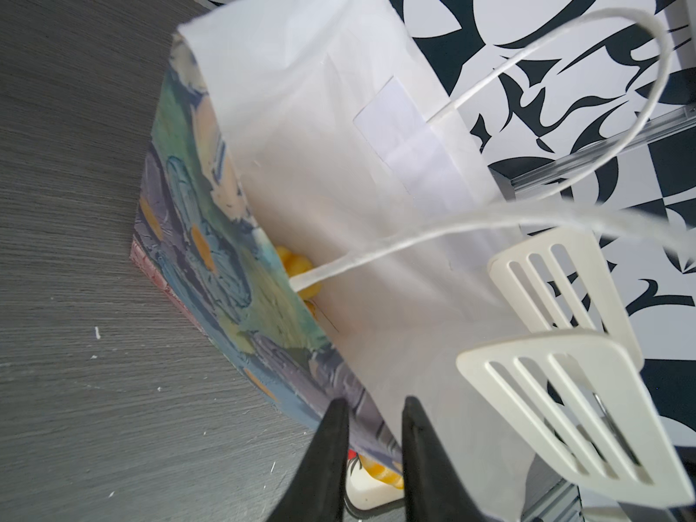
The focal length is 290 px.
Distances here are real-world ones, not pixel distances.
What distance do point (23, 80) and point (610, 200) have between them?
1.027 m

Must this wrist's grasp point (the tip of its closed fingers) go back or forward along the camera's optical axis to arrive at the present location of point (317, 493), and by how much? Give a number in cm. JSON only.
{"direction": "back", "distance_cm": 3.5}

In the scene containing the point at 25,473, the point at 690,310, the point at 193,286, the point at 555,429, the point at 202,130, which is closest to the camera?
the point at 202,130

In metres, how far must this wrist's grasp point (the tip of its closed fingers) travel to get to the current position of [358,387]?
0.017

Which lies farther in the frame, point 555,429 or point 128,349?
point 128,349

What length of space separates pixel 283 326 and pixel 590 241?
0.146m

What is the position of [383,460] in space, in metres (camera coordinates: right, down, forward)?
(0.012, 0.060, 0.095)

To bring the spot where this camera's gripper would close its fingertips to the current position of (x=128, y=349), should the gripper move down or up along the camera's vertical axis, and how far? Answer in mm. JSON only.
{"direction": "down", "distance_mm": 25}

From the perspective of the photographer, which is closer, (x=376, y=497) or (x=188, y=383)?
(x=188, y=383)

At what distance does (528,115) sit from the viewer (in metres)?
0.605

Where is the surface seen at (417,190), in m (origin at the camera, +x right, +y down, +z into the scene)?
(0.048, -0.045, 0.197)

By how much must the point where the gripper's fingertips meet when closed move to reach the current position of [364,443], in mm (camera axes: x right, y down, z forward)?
(0, 8, 3)

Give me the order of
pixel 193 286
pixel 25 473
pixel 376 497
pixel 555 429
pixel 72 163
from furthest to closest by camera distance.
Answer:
pixel 376 497, pixel 72 163, pixel 25 473, pixel 193 286, pixel 555 429

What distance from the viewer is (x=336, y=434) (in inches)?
2.99

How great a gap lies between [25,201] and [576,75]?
0.793 meters

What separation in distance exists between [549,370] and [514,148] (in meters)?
0.770

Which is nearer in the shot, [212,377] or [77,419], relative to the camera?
[77,419]

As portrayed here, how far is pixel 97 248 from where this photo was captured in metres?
0.277

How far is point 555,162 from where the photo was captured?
0.759m

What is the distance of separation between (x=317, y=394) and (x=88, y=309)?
0.260 metres

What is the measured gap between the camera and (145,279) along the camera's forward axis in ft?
0.959

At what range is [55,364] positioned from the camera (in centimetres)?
25.0

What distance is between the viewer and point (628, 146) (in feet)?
2.151

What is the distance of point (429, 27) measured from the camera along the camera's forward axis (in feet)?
1.439

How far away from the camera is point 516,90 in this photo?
54.8 cm

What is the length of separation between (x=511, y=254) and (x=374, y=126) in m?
0.114

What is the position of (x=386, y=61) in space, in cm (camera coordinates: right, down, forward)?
(2.2, -10.2, 15.6)
